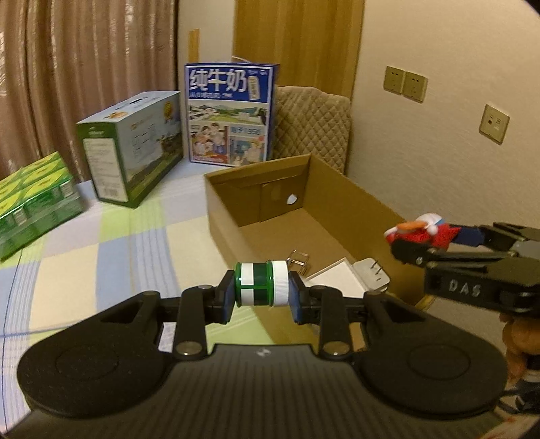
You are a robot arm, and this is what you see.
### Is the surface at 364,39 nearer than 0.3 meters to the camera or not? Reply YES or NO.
NO.

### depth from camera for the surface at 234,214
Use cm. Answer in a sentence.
The range from the camera to the surface at 234,214 is 45.8 centimeters.

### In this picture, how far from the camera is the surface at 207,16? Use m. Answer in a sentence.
Along the camera's viewing axis, the surface at 207,16 is 0.675 meters out.

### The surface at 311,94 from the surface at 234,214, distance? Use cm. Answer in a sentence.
distance from the surface at 311,94 to the surface at 234,214 is roughly 51.7 centimeters

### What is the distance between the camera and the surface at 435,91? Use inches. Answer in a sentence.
The camera sees the surface at 435,91 at a depth of 22.6 inches.

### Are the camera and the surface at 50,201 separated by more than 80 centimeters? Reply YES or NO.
NO.

